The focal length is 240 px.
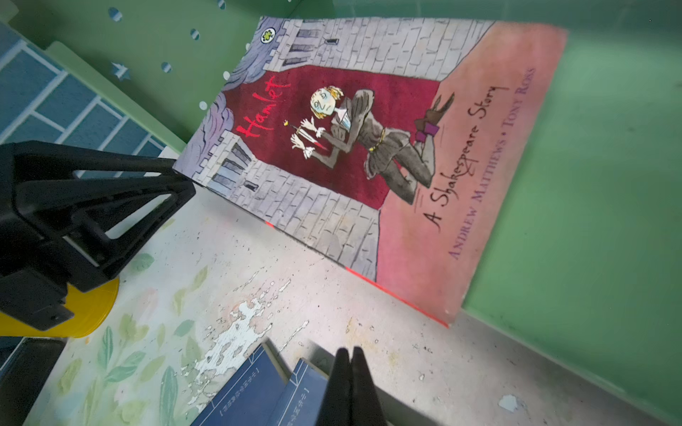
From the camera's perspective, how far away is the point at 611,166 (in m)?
0.10

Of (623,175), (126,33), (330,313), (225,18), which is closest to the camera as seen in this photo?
(623,175)

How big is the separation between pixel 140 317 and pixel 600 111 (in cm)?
44.8

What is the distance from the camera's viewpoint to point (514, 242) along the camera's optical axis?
9.6 centimetres

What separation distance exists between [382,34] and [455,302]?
14.0cm

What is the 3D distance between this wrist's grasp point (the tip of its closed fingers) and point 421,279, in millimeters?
42

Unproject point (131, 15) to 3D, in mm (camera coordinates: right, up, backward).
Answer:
(-125, 113, -140)

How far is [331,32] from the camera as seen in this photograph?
0.16 meters

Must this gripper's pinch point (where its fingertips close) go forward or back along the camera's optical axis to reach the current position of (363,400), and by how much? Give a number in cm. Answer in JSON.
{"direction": "back", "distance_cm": 2.8}

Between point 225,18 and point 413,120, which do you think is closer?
point 413,120

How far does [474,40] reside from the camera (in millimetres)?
117

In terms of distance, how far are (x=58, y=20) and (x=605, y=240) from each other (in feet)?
0.85

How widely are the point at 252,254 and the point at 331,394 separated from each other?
0.797 feet

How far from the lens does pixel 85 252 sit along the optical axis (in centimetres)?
12.6

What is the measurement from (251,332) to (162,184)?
16.4 centimetres

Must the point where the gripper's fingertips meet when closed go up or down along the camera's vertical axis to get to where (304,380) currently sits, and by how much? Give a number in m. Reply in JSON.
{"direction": "down", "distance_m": 0.073}

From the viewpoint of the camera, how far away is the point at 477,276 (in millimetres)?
95

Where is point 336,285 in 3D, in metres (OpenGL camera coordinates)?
(-0.010, -0.059, -0.243)

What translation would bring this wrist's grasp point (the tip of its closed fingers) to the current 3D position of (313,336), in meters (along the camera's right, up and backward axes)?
(-0.031, -0.051, -0.137)

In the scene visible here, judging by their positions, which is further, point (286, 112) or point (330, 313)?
point (330, 313)

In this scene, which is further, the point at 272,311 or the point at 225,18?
the point at 272,311

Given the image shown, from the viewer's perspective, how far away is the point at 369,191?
115 millimetres

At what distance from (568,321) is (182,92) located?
0.805 feet

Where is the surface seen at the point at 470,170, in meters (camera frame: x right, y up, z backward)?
(0.053, 0.021, -0.102)

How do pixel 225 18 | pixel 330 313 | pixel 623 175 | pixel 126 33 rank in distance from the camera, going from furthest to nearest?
pixel 330 313, pixel 225 18, pixel 126 33, pixel 623 175

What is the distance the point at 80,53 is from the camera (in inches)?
5.04

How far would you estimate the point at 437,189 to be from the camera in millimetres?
105
